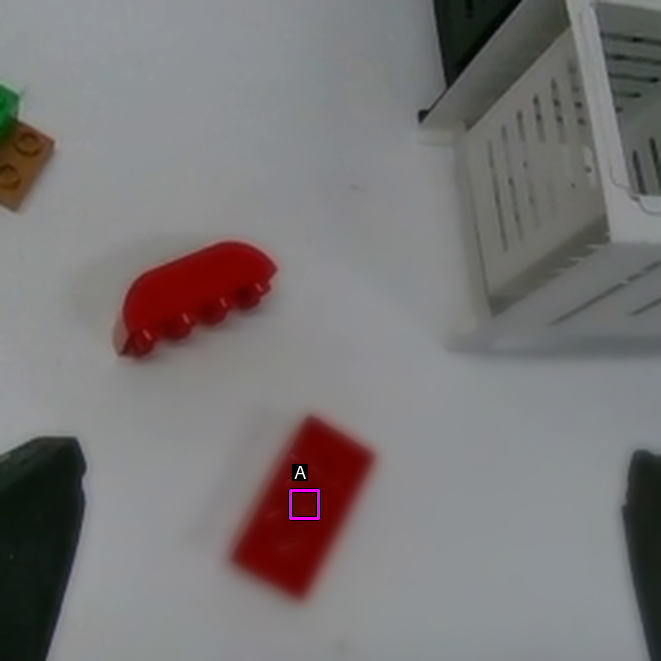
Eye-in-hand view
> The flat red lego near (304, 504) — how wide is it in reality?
32 millimetres
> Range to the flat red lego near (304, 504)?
378 millimetres
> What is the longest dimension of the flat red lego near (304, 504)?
63 millimetres
